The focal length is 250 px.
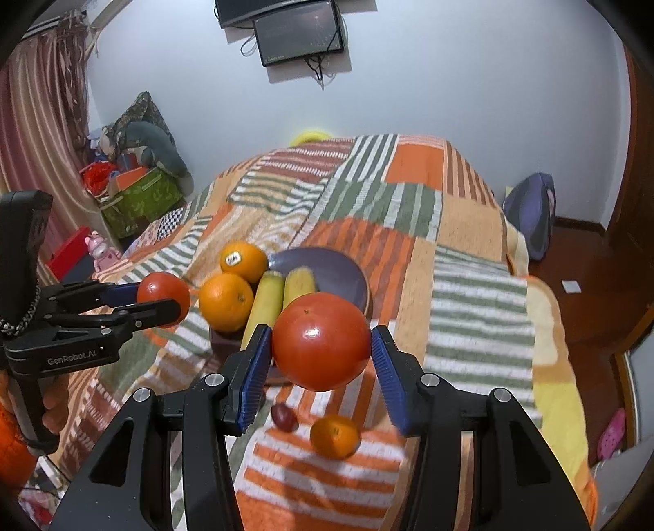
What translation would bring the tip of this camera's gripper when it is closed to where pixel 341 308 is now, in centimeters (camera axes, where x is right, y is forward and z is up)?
(0.9, -1.6, 2.0)

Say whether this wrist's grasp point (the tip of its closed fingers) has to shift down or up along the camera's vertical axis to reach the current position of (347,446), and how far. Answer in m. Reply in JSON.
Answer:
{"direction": "down", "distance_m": 0.093}

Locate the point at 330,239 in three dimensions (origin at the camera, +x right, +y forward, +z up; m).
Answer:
(0.016, 0.367, 0.047)

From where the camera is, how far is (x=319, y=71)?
0.927 metres

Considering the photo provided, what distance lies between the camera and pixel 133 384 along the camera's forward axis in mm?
230

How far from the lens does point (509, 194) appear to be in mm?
1046

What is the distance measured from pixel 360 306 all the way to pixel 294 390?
105 millimetres

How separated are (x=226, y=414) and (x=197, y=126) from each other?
5.332 ft

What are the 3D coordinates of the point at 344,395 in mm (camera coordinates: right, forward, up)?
(22, 203, -109)

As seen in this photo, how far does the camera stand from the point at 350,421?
0.553ft

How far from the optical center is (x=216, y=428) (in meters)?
0.057

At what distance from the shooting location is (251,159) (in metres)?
0.569

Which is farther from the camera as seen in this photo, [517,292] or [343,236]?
[343,236]

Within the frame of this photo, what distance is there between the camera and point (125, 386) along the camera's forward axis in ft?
0.755

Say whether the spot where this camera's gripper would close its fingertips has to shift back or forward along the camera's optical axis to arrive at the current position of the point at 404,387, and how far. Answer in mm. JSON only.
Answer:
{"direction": "back", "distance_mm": 56}

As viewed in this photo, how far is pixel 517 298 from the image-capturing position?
22.8 centimetres

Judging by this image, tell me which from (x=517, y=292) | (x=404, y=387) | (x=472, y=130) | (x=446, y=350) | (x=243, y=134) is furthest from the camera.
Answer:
(x=243, y=134)

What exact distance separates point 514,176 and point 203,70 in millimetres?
1824

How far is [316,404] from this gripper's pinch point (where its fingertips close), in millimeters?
108

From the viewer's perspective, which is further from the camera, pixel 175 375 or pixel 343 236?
pixel 343 236

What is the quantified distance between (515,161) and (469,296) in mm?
1307

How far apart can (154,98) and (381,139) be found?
1524 mm

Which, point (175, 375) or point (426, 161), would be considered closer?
point (175, 375)

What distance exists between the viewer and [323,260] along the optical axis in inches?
12.56

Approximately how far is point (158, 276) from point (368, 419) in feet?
0.679

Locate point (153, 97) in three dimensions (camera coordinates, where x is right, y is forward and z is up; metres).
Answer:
(-1.070, 1.065, 1.114)

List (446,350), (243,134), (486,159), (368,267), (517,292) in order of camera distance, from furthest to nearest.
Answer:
1. (243,134)
2. (486,159)
3. (368,267)
4. (517,292)
5. (446,350)
